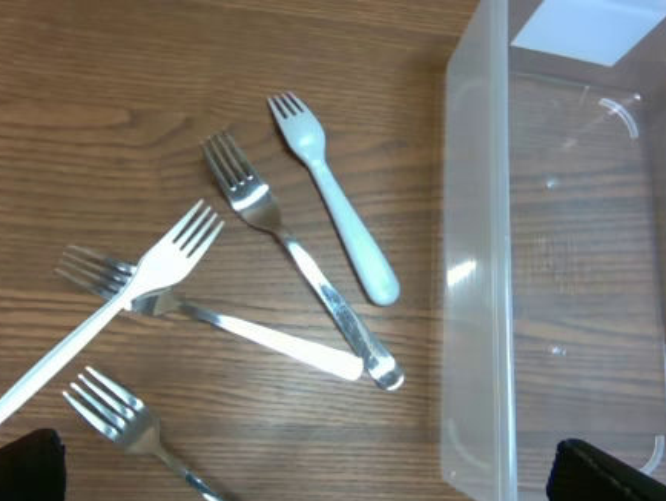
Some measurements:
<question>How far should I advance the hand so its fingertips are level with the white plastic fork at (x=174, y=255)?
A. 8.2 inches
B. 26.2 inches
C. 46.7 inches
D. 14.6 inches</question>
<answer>A. 8.2 inches</answer>
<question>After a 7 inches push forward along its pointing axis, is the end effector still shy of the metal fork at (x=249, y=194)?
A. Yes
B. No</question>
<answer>A. Yes</answer>
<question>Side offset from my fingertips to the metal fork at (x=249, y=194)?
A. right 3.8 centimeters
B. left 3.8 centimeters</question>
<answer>B. left 3.8 centimeters</answer>
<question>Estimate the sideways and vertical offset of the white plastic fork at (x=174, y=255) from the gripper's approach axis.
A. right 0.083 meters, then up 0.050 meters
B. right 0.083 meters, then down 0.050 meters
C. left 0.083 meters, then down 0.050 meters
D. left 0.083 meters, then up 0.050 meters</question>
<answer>C. left 0.083 meters, then down 0.050 meters</answer>
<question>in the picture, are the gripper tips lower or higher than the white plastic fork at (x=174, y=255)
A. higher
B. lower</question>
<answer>B. lower</answer>
